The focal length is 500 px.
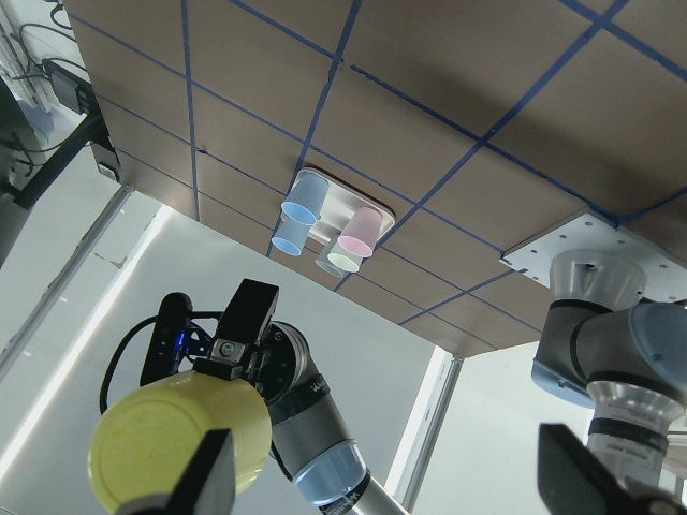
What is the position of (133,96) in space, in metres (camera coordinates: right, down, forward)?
(-0.437, -0.334, 1.029)

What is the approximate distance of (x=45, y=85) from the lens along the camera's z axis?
50.83 inches

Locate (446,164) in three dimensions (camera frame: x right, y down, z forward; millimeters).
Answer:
(160, -149, 798)

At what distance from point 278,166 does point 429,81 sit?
1.480ft

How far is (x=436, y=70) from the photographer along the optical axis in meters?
0.64

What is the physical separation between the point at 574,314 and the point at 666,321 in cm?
15.7

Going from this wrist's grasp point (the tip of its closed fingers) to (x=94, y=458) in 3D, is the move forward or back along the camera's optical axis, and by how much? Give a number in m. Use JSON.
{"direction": "forward", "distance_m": 0.050}

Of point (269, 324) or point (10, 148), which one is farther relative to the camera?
point (10, 148)

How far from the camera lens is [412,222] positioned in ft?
3.29

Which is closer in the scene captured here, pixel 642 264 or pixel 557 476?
pixel 557 476

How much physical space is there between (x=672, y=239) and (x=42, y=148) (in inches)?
56.68

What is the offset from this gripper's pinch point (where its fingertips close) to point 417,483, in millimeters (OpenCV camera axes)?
(210, 647, 1397)

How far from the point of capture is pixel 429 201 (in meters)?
0.91

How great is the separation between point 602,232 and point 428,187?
28.4 centimetres

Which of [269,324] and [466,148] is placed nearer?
[269,324]

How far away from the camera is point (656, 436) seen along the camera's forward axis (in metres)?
0.61

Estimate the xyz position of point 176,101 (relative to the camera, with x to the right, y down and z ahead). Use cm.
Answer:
(-33.0, -30.5, 97.4)

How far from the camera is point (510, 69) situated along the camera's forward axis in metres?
0.59

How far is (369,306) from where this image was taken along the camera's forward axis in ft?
5.16

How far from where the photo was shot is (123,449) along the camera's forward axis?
0.21 metres

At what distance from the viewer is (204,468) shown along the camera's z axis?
4.79 inches

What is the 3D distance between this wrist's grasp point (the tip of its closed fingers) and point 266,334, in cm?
22.4

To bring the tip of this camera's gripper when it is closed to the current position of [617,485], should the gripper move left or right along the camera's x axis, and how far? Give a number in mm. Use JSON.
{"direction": "right", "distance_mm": 49}

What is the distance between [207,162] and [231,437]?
1.09 meters

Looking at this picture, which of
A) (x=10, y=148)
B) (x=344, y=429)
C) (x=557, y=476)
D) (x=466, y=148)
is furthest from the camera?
(x=10, y=148)

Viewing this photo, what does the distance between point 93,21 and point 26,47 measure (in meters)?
0.45

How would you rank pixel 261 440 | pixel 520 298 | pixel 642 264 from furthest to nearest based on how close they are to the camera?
1. pixel 520 298
2. pixel 642 264
3. pixel 261 440
